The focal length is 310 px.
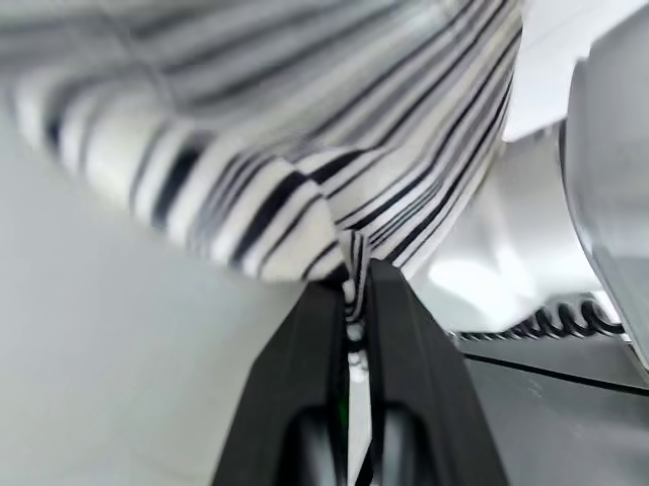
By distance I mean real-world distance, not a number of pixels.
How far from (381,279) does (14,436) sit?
8.7 cm

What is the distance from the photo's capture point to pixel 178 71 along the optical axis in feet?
0.296

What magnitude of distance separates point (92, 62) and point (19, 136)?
0.081 feet

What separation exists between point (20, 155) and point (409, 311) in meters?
0.098

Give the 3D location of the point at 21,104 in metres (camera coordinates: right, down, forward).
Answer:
(-0.072, -0.035, 0.068)

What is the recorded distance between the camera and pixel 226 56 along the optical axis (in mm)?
99

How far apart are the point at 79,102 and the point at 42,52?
13 mm

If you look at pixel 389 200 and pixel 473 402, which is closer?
pixel 473 402

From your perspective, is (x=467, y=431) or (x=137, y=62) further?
(x=137, y=62)

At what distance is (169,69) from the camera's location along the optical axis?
88mm

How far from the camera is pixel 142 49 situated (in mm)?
84

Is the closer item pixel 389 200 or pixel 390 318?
pixel 390 318

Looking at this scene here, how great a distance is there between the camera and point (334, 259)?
2.94 inches

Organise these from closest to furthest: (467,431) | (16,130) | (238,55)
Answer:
(467,431) < (16,130) < (238,55)

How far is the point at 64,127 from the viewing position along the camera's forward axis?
7.2 cm

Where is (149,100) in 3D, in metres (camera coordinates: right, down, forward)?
(-0.050, -0.042, 0.082)

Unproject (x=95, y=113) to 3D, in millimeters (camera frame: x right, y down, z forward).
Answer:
(-59, -35, 74)

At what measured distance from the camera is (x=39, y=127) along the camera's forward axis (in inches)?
2.77

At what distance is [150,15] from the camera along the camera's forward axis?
8.8cm

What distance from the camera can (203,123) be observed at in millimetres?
90

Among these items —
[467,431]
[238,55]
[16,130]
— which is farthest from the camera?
[238,55]

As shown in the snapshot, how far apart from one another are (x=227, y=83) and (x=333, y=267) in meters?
0.071

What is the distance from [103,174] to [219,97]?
4.1 cm
